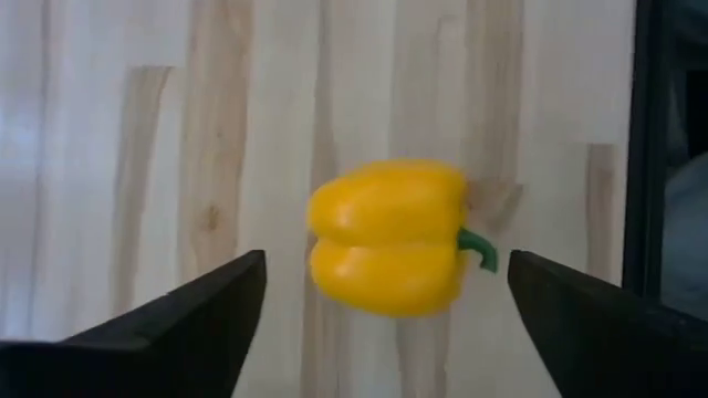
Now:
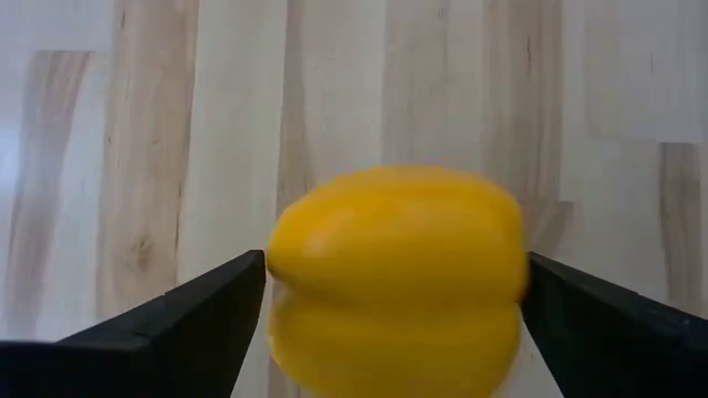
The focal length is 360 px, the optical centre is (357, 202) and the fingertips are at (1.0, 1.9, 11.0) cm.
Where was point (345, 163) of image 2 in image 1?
[361, 153]
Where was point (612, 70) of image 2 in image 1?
[557, 87]
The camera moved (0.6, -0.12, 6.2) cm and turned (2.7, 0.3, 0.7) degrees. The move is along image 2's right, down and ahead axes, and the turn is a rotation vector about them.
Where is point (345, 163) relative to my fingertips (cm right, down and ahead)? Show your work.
Same point in image 1: (361, 153)
Lens distortion: small, but the parallax is too slight for a reliable depth
Depth ≈ 16.2 cm
Right of the camera = (x − centre x) × depth ÷ focal length = (345 − 357) × 16.2 ÷ 360 = -0.5 cm
Down from the camera = (y − centre y) × depth ÷ focal length = (163 − 202) × 16.2 ÷ 360 = -1.8 cm
Offset = (right, down, depth) − fingertips = (-0.5, -1.8, 16.2) − (1.0, 1.9, 11.0) = (-1.5, -3.7, 5.2) cm
Would the fingertips close on that exact spot? no
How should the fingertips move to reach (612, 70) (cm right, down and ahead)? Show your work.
Same point in image 1: (557, 87)
Lens distortion: small
Without the rotation = (557, 87) rotated by (-2.7, -0.3, -0.7) degrees = (550, 103)
Parallax in x = 550 − 612 = -62 px
Pixels from centre = 550 − 357 = 193 px
Depth = (focal length × move right − pixels from centre × move ahead) ÷ parallax = (360 × 0.6 − 193 × 6.2) ÷ (-62) = (216 − 1196.6) ÷ (-62) = -980.6 ÷ (-62) = 15.8 cm
Right of the camera ≈ 11.3 cm
Down from the camera ≈ -5.9 cm
Offset = (right, down, depth) − fingertips = (11.3, -5.9, 15.8) − (1.0, 1.9, 11.0) = (10.3, -7.8, 4.8) cm
Would the fingertips close on that exact spot? no
